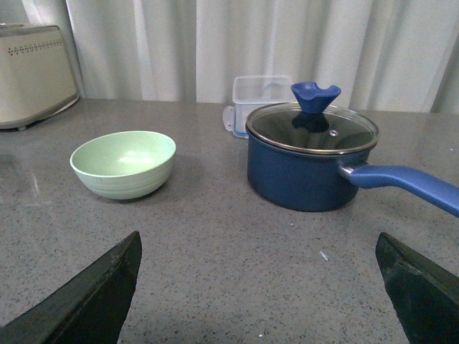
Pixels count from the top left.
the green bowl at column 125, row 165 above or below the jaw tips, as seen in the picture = Above.
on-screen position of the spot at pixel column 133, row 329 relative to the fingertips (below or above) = Below.
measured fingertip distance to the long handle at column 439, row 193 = 21 centimeters.
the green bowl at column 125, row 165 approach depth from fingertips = 31 centimeters.
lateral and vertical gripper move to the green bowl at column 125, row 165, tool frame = 17 centimeters left, 13 centimeters down.
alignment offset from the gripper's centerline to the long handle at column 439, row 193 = 16 centimeters right, 6 centimeters down.
